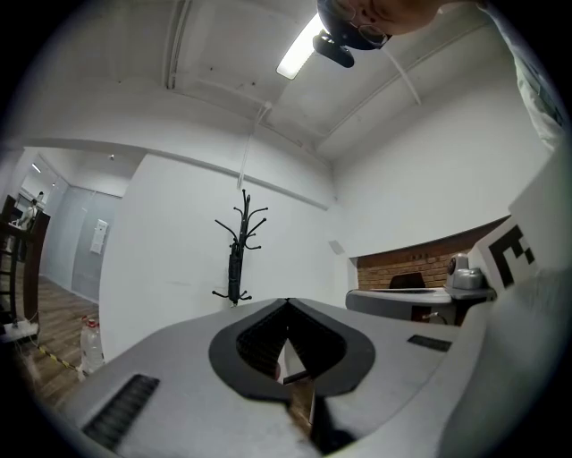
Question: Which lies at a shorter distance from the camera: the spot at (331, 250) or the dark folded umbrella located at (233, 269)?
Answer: the dark folded umbrella located at (233, 269)

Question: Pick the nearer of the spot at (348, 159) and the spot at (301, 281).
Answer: It's the spot at (301, 281).

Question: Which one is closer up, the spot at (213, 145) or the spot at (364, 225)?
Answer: It looks like the spot at (213, 145) is nearer.

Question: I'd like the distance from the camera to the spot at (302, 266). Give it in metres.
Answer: That's 1.53 meters.

